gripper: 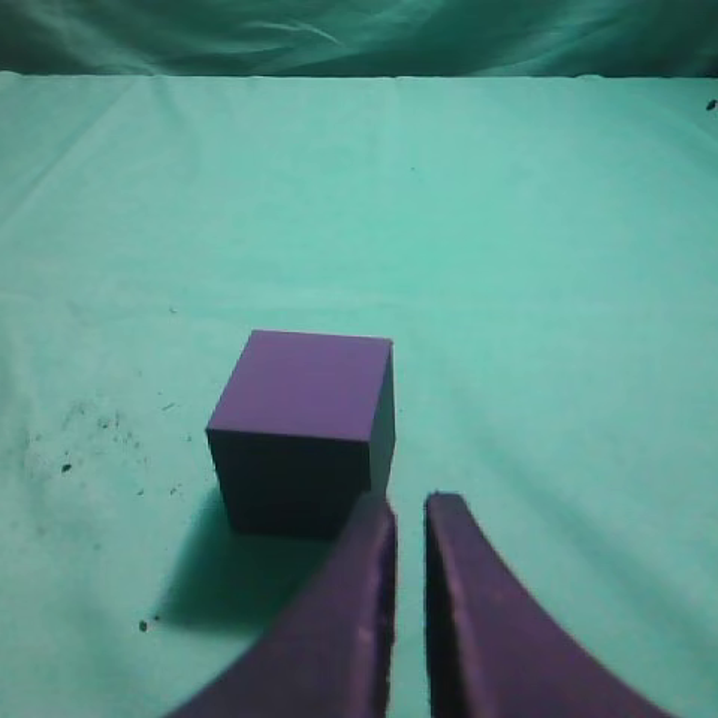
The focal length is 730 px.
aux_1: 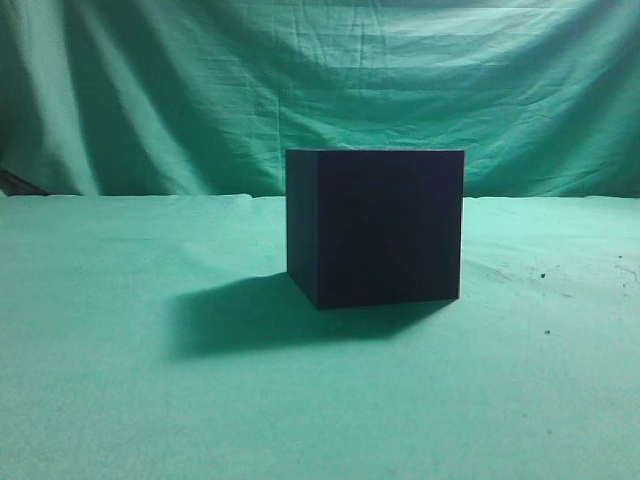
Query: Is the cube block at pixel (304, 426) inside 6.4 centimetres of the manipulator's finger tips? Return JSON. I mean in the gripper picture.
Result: {"estimate": false}
